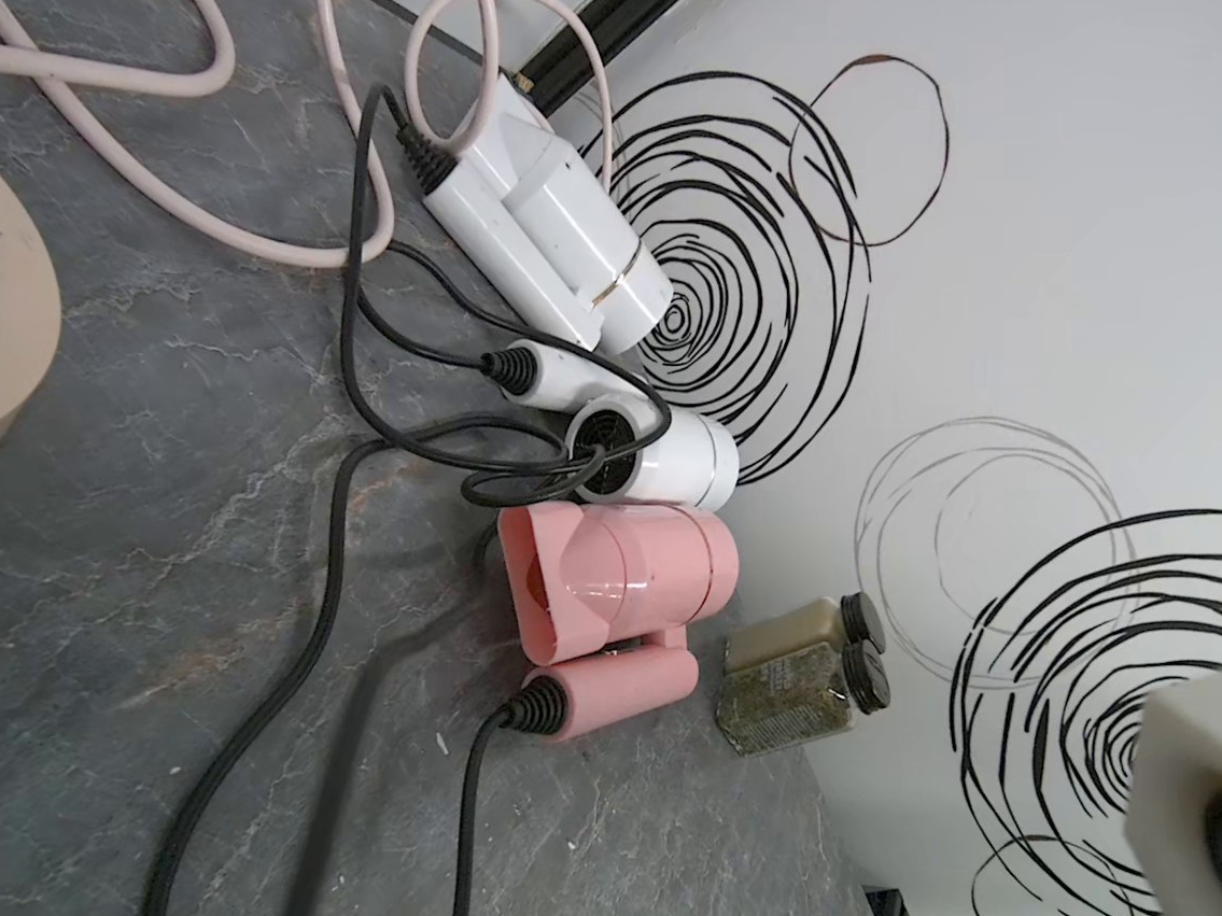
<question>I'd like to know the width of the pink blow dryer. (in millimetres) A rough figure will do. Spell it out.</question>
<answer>One hundred three millimetres</answer>
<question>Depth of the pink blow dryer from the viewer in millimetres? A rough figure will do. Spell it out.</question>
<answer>Three hundred thirty-six millimetres</answer>
